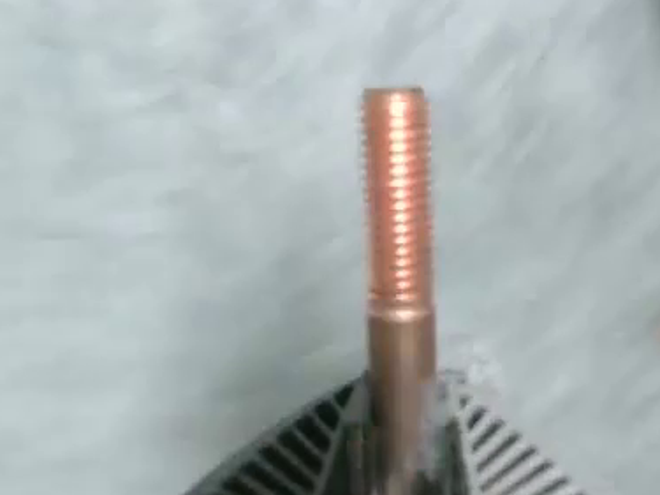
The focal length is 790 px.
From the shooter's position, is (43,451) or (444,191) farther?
(43,451)

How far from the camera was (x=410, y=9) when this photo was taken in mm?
241

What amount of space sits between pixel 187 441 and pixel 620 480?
0.526 feet

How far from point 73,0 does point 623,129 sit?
232mm

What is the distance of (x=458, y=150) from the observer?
0.230 metres

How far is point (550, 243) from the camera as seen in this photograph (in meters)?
0.212

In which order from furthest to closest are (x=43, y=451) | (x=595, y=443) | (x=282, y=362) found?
(x=43, y=451) > (x=282, y=362) > (x=595, y=443)

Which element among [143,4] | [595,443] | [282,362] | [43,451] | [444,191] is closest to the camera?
[595,443]

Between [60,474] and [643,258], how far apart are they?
0.257 metres

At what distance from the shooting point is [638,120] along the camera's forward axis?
0.199m

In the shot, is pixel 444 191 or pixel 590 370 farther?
pixel 444 191

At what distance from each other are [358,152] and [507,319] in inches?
2.84

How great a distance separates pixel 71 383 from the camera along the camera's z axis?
0.336 meters

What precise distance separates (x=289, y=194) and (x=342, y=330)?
0.049 metres

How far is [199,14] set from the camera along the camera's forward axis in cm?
29.3

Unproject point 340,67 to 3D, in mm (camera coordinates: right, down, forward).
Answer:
(4, -57, 256)

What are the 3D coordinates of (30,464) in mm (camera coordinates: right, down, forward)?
(-127, 93, 354)

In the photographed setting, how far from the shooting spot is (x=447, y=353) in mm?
231

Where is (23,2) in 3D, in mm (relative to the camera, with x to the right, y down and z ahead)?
(-127, -102, 352)

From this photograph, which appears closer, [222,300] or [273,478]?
[273,478]

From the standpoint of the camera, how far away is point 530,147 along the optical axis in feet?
0.710

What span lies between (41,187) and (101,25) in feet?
0.236

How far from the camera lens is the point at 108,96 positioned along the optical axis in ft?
1.053
